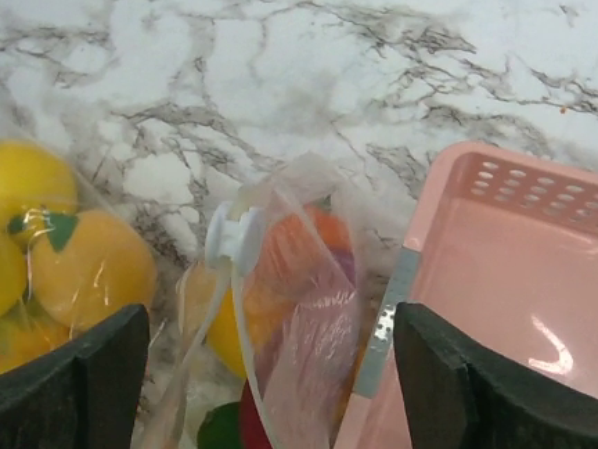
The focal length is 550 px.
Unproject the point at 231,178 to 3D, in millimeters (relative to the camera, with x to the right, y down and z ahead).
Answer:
(-49, -34, 401)

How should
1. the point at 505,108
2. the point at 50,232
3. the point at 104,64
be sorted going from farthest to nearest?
the point at 104,64, the point at 505,108, the point at 50,232

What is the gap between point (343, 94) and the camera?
0.397 metres

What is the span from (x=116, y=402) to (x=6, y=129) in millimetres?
401

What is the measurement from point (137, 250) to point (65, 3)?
0.816 ft

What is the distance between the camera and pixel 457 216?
1.190 feet

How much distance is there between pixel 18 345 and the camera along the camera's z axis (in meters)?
0.337

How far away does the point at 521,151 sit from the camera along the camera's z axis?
1.199ft

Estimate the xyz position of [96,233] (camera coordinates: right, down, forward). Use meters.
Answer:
(-0.125, 0.006, 0.336)

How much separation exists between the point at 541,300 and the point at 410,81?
0.568 ft

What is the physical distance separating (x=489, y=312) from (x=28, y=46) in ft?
1.382

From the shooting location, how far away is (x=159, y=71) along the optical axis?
0.430m

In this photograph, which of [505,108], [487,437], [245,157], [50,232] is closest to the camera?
[487,437]

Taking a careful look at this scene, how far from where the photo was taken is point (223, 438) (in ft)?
0.947

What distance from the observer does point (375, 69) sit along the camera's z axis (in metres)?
0.396

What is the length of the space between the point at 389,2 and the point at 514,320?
9.54 inches

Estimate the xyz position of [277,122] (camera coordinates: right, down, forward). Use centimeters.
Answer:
(-1.6, -7.4, 40.3)

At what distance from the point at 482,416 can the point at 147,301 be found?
300 millimetres

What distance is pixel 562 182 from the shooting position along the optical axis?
0.287 meters

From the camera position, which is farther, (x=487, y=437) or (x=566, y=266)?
(x=566, y=266)

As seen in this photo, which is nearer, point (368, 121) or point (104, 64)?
point (368, 121)

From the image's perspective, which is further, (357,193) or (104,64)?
(104,64)

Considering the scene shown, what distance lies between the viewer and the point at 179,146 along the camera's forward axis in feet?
1.360
